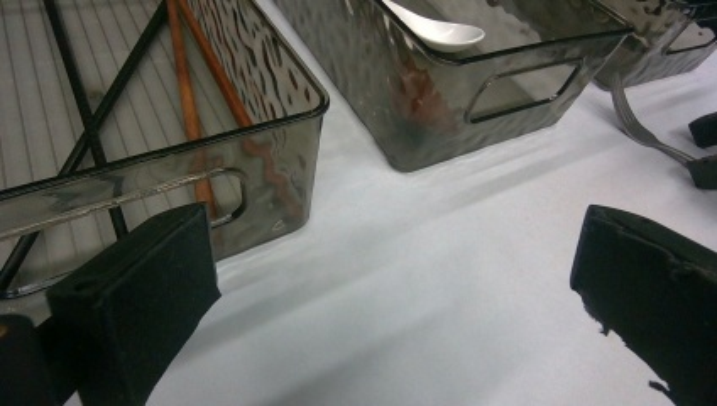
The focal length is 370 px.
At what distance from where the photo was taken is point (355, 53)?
217 millimetres

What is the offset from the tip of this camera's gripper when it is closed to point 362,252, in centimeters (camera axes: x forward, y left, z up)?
(7.2, 0.8, -1.7)

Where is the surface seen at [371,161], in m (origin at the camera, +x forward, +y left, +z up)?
(0.222, -0.007, 0.026)

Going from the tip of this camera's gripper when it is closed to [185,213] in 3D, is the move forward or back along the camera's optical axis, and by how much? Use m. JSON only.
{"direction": "back", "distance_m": 0.034}

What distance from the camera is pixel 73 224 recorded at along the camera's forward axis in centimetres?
16.7

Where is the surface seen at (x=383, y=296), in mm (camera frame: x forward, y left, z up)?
(173, -11, -44)

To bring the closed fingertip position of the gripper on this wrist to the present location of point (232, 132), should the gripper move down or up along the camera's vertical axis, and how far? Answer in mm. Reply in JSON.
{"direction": "up", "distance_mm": 29}

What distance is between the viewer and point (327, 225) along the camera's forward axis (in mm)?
191

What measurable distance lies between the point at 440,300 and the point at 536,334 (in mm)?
49

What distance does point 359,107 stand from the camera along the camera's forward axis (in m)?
0.234

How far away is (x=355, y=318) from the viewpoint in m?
0.165

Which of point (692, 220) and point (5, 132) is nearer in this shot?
point (5, 132)

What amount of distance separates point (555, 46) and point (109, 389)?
0.732ft

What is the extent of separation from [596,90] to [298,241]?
295 millimetres

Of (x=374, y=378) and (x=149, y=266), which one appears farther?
(x=374, y=378)

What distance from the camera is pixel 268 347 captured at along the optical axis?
152 mm

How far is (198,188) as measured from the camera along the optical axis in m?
0.182

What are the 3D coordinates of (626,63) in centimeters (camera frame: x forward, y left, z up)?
(29.9, -22.0, 11.5)

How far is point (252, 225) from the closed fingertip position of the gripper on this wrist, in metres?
0.072

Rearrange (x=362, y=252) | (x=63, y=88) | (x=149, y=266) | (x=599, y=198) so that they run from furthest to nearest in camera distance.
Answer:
(x=599, y=198), (x=63, y=88), (x=362, y=252), (x=149, y=266)

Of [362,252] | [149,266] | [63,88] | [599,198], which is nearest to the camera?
[149,266]

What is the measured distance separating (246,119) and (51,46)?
0.142m

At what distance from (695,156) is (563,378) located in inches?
9.38

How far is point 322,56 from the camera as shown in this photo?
25.8cm

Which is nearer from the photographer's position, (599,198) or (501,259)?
(501,259)

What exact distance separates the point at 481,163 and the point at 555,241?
6.5 cm

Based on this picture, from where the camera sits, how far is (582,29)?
0.798 feet
